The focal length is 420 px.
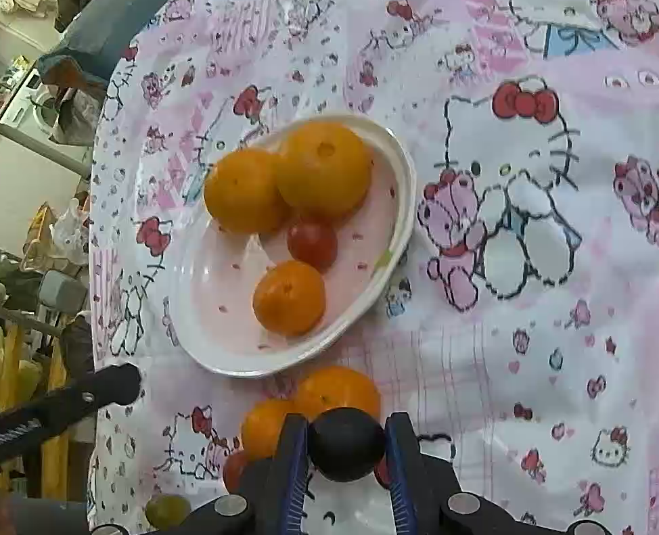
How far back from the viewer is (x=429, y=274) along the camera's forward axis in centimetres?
21.7

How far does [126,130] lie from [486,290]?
1.625 feet

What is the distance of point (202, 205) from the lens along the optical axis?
1.106 ft

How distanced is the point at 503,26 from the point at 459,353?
0.770 feet

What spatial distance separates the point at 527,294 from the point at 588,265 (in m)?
0.033

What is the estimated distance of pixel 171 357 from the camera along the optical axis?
0.304 m

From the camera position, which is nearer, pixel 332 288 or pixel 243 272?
pixel 332 288

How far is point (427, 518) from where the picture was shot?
6.8 centimetres

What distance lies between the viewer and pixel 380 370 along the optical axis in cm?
21.2

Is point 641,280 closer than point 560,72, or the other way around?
point 641,280

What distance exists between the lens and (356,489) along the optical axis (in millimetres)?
191

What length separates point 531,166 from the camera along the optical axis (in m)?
0.194

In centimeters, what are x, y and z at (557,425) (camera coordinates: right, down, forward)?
(9.5, 6.3, 14.6)

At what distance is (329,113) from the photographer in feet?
0.974

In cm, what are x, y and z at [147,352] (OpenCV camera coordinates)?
(-15.2, 6.6, 31.9)

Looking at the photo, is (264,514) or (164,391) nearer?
(264,514)

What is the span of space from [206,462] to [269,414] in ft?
0.306
